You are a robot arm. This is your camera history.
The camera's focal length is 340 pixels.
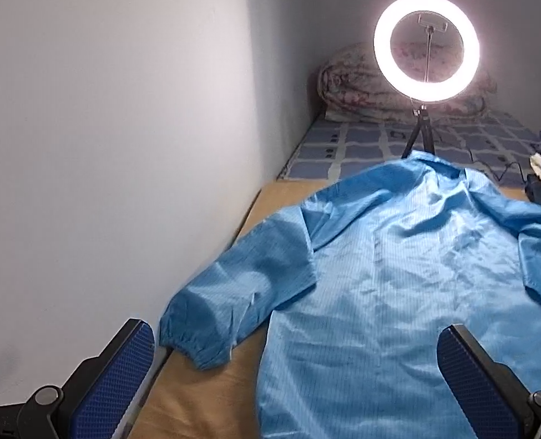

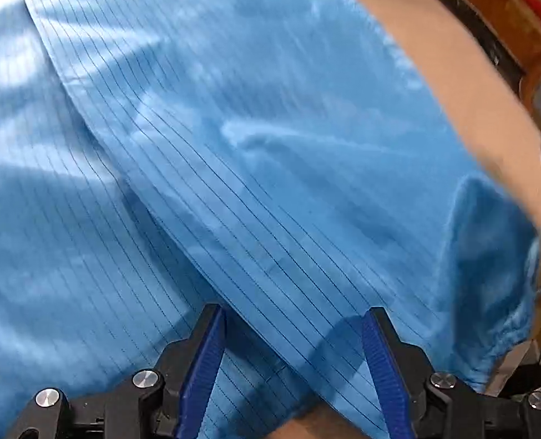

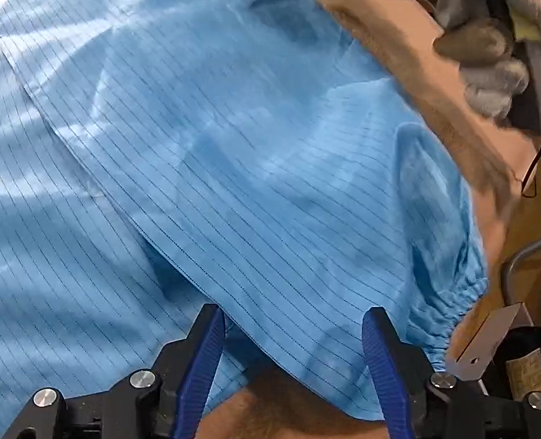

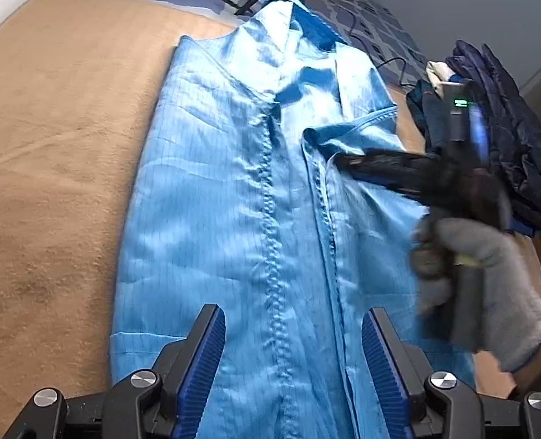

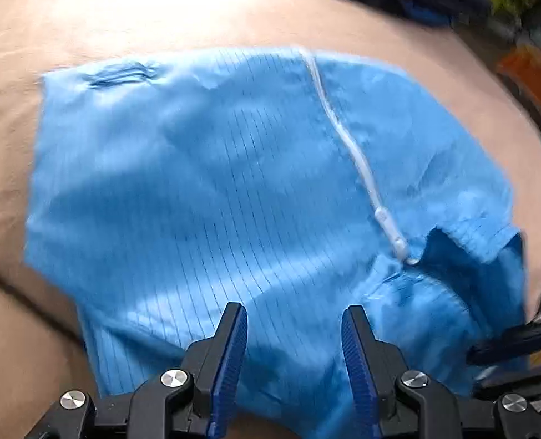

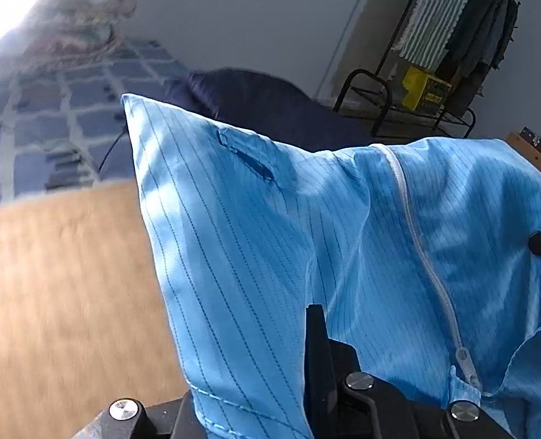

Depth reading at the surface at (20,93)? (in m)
0.628 m
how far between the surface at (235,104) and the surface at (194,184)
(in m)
0.292 m
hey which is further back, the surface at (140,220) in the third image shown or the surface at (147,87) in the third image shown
the surface at (147,87) in the third image shown
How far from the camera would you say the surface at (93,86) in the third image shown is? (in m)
0.148 m
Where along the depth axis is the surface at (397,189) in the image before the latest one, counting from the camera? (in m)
0.220 m
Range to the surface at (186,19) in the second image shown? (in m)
0.169 m
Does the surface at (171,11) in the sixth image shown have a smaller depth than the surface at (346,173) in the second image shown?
nope
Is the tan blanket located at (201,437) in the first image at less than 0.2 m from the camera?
nope
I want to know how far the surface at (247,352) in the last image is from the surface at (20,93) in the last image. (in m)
0.898 m
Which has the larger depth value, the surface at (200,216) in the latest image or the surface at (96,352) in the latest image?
the surface at (96,352) in the latest image
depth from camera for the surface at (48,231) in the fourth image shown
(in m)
0.206 m
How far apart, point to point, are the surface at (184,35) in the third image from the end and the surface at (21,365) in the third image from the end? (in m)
0.432 m
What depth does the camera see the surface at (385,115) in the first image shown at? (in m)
1.290 m
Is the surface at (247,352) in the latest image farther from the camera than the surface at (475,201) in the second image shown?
nope
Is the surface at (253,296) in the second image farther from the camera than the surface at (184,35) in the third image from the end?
nope
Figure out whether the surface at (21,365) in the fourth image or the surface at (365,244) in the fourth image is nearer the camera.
the surface at (21,365) in the fourth image
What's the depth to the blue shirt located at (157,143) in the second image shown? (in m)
0.130 m
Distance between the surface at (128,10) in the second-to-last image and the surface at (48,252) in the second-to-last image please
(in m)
0.309 m
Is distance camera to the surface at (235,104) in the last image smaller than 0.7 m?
yep
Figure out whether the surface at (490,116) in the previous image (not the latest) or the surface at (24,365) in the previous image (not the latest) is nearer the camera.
the surface at (24,365) in the previous image (not the latest)
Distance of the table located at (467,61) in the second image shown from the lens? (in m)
0.305 m
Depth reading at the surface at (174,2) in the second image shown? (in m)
0.172 m
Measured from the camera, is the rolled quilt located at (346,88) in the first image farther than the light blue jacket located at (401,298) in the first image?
yep
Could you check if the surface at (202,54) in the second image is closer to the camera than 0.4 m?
yep
